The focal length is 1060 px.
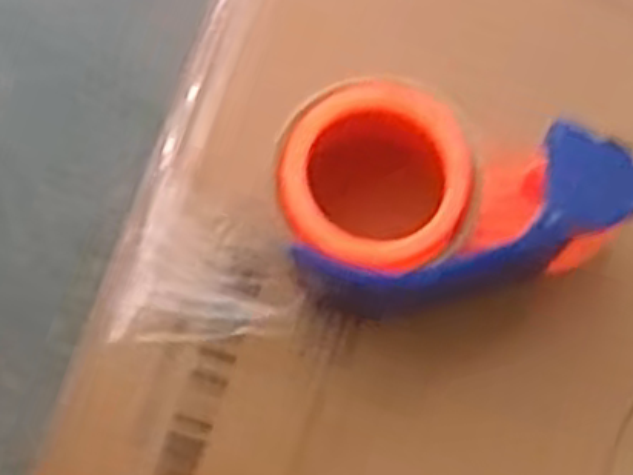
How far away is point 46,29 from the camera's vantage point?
59.2 centimetres

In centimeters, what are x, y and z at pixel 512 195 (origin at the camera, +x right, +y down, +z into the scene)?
(8.5, -1.8, 45.3)

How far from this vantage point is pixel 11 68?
584mm

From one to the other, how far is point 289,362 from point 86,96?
210 millimetres

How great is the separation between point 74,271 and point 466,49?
228mm

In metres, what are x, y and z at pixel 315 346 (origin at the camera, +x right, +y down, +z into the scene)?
(0.000, 0.047, 0.457)

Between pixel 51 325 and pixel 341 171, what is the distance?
0.599 feet

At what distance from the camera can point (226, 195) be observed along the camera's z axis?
46.7 centimetres

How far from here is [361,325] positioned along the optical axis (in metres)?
0.460

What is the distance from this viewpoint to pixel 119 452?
44.3cm

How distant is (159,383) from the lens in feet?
1.473

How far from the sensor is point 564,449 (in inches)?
17.83

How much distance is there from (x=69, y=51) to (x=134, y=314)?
195 mm

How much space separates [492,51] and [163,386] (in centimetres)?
21.2

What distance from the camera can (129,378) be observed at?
0.451 m

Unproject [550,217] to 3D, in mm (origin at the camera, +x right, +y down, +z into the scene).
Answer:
(86, -7, 383)

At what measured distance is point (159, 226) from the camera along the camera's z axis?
46.7cm

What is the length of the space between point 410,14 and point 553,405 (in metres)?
0.190
